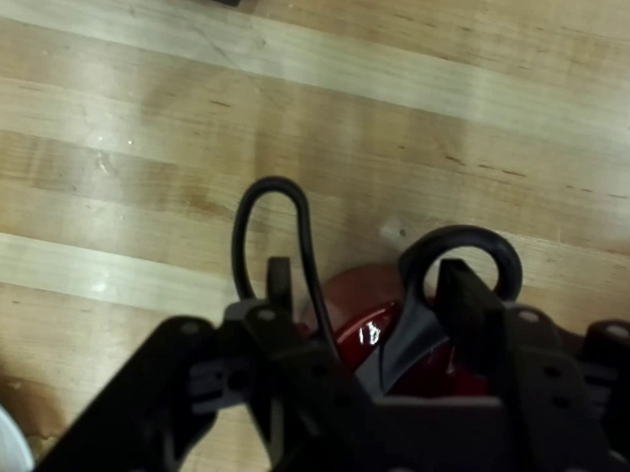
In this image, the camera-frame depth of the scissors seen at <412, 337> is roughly 0.191 m.
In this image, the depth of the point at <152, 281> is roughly 0.251 m.
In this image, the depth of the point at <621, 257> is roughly 0.276 m.
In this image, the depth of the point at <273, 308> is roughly 0.125 m.
